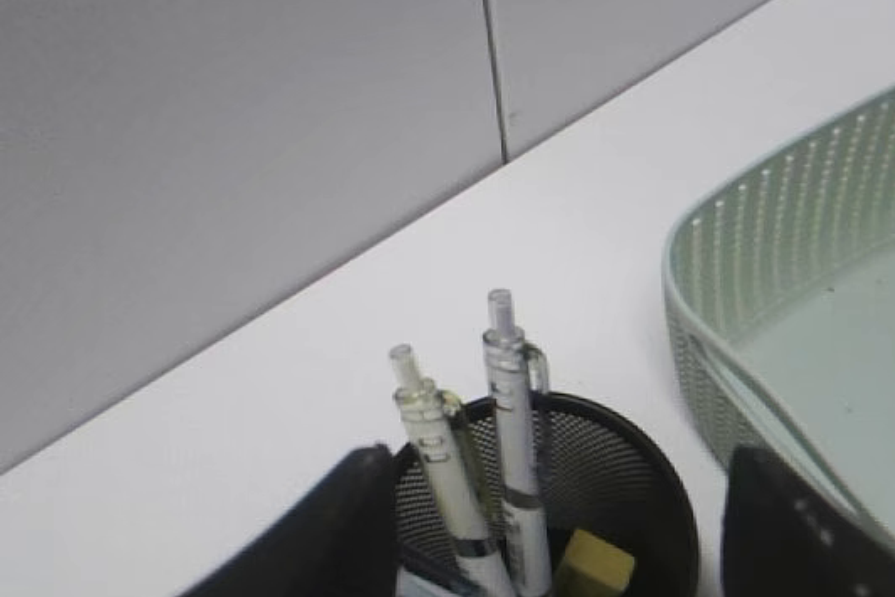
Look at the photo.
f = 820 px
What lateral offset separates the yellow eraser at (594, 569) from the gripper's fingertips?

0.012 m right

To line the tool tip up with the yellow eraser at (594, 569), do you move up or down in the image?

down

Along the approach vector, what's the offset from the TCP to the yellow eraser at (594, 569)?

approximately 0.081 m

